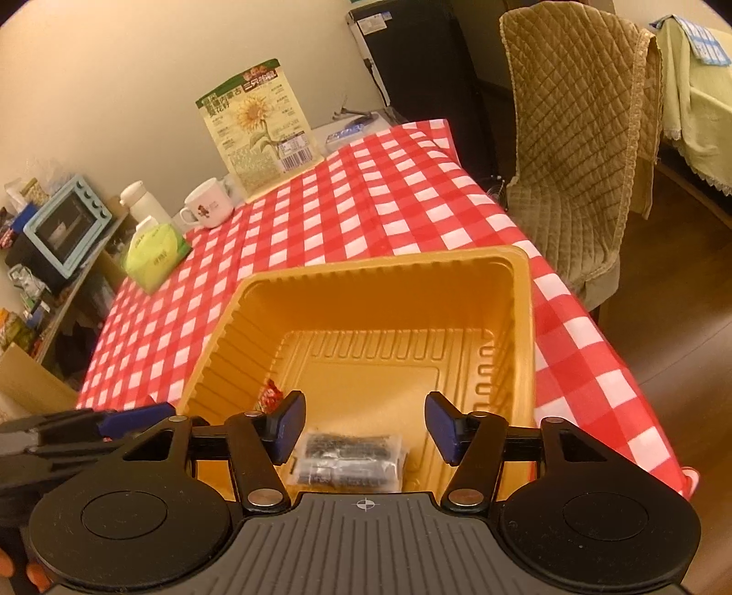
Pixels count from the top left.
the surface at 371,84 depth: 42.7 inches
the surface at 110,131 depth: 38.3 inches
the surface at 135,251 depth: 22.1 inches
the surface at 481,197 depth: 15.3 inches
the surface at 226,147 depth: 23.7 inches
the surface at 407,408 depth: 10.2 inches
the surface at 579,169 z-depth: 24.7 inches
